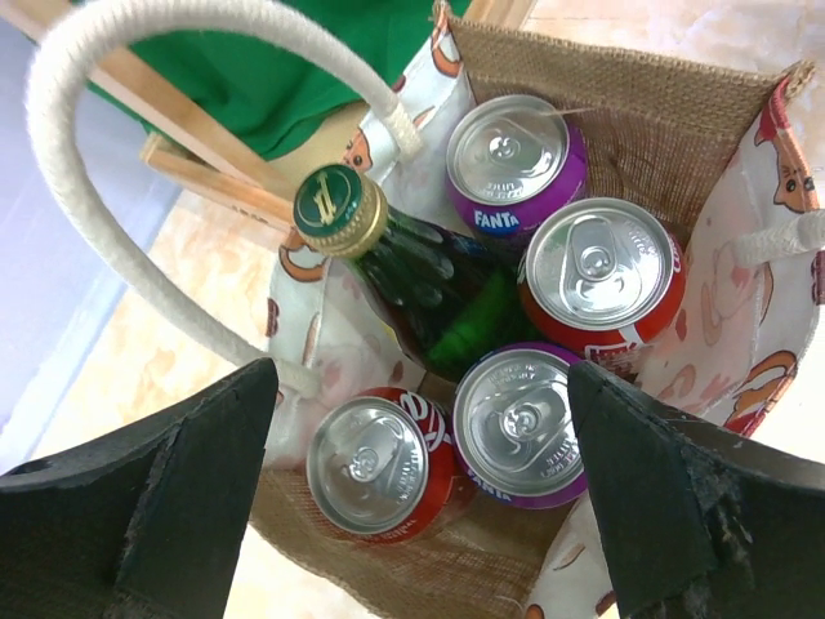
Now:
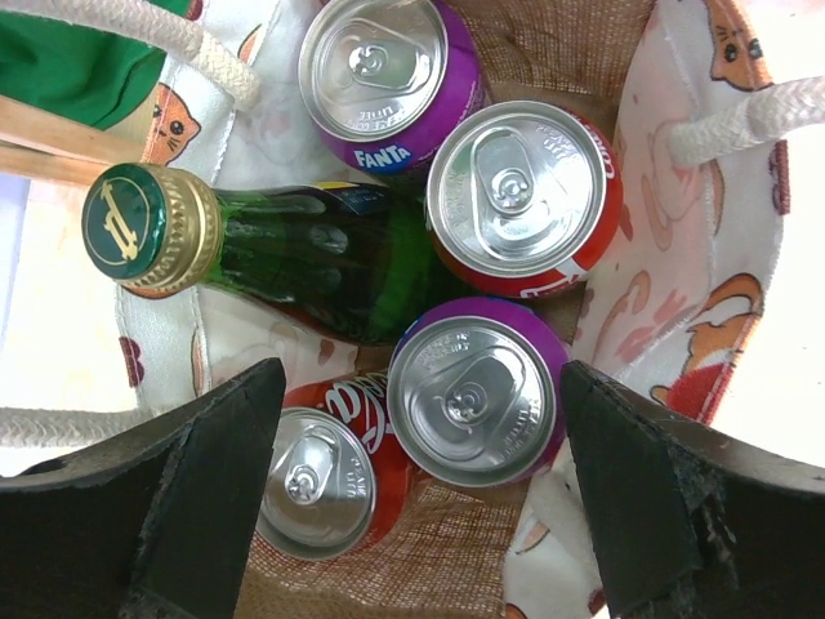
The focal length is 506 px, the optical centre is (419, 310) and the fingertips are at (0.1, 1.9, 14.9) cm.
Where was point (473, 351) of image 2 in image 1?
[536, 381]
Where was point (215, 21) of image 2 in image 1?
[408, 96]
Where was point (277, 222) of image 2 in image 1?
[411, 238]
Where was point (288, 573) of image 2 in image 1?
[329, 536]
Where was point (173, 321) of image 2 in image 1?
[304, 302]
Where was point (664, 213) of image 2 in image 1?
[717, 314]
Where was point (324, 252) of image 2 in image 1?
[434, 272]
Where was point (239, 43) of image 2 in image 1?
[415, 115]
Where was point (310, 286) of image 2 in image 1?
[417, 297]
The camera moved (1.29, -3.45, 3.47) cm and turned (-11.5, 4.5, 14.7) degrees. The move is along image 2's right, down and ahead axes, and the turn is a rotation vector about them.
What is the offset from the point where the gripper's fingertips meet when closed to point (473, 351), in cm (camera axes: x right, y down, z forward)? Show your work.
Same point in image 1: (536, 381)
Lens distortion: small
Without the rotation = (536, 381) rotated by (11.5, -4.5, -14.7) degrees = (496, 253)
Parallax in y = 253 - 351 = -98 px
Pixels from centre = 253 - 310 = -57 px
Depth = (focal length · move down - pixels from centre · move ahead) / parallax = (506 · (-3.45) - (-57) · 3.47) / (-98) = (-1745.7 - (-197.79)) / (-98) = -1547.91 / (-98) = 15.8 cm
Right of the camera = (x - centre x) · depth / focal length = (473 - 419) · 15.8 / 506 = 1.7 cm
Down from the camera = (y - centre y) · depth / focal length = (351 - 310) · 15.8 / 506 = 1.3 cm
From the fingertips = (right, down, depth) - fingertips = (1.7, 1.3, 15.8) - (0.1, 1.9, 14.9) = (1.6, -0.6, 0.9) cm
Is that point where the fingertips would close? maybe
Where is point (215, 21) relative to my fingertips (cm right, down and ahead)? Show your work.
Same point in image 1: (408, 96)
Lens distortion: small
Without the rotation = (408, 96) rotated by (11.5, -4.5, -14.7) degrees = (290, -22)
Parallax in x = 290 - 215 = 75 px
Pixels from centre = 290 - 419 = -129 px
Depth = (focal length · move right - pixels from centre · move ahead) / parallax = (506 · 1.29 - (-129) · 3.47) / 75 = (652.74 - (-447.63)) / 75 = 1100.37 / 75 = 14.7 cm
Right of the camera = (x - centre x) · depth / focal length = (215 - 419) · 14.7 / 506 = -5.9 cm
Down from the camera = (y - centre y) · depth / focal length = (21 - 310) · 14.7 / 506 = -8.4 cm
From the fingertips = (right, down, depth) - fingertips = (-5.9, -8.4, 14.7) - (0.1, 1.9, 14.9) = (-6.0, -10.3, -0.2) cm
Is that point where the fingertips would close? no
